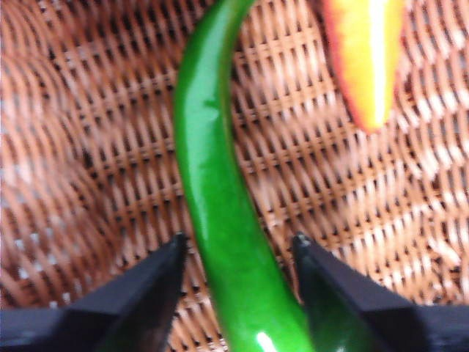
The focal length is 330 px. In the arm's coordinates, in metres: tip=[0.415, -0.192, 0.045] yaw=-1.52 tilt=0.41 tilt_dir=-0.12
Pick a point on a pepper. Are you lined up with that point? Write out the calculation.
Pepper: at (220, 191)
Spot straight below the gripper: (242, 256)
Error right in the image ~ -0.008 m
Error up in the image ~ 0.024 m
Image right, in the arm's axes = (cos(yaw), sin(yaw)) = (cos(-1.52), sin(-1.52)) = (0.051, -0.999)
Image up, in the arm's axes = (-sin(yaw), cos(yaw)) = (0.999, 0.051)
Move = error right * image right + error up * image up = -0.008 * (0.051, -0.999) + 0.024 * (0.999, 0.051) = (0.024, 0.009) m
New position = tip + move = (0.415, -0.192) + (0.024, 0.009) = (0.439, -0.183) m
Distance to move = sqrt(0.024**2 + 0.009**2) = 0.026 m
Lined up (within 0.02 m)? 0.026 >= 0.02, so no
